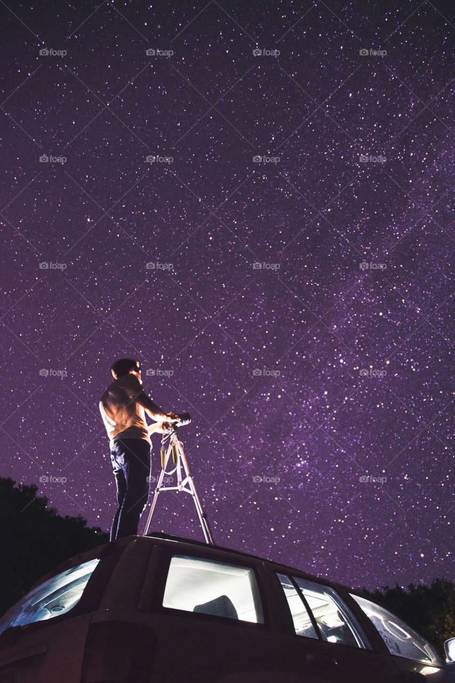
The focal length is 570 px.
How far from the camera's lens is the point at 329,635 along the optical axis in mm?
3266

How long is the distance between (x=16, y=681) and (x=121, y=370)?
3.82 m

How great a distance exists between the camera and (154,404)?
18.1 ft

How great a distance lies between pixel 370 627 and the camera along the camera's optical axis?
3.50 m

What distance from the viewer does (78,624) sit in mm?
2205

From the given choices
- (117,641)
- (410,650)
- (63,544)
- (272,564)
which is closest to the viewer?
(117,641)

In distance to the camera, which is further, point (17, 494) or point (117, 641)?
point (17, 494)

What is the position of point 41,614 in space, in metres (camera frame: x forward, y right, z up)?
(2.55, -0.84, -1.23)

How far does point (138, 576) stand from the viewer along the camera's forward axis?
2420 mm

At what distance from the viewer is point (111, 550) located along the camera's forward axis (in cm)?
267

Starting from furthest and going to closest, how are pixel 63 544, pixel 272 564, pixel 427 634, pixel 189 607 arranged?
1. pixel 427 634
2. pixel 63 544
3. pixel 272 564
4. pixel 189 607

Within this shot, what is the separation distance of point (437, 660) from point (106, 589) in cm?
275

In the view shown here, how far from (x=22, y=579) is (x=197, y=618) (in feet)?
45.3

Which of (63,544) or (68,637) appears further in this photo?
(63,544)

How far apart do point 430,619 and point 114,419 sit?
2464 cm

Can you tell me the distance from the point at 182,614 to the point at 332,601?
1.48 meters

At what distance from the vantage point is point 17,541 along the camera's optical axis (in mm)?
15148

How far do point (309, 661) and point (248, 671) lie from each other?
0.49 meters

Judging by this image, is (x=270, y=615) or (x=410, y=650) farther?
(x=410, y=650)

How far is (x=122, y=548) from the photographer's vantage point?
8.59ft

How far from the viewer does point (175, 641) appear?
225 centimetres

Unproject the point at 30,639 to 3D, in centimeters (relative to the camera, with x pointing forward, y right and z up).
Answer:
(230, -80, -121)

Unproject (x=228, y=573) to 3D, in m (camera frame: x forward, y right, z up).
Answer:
(2.84, 0.01, -1.16)
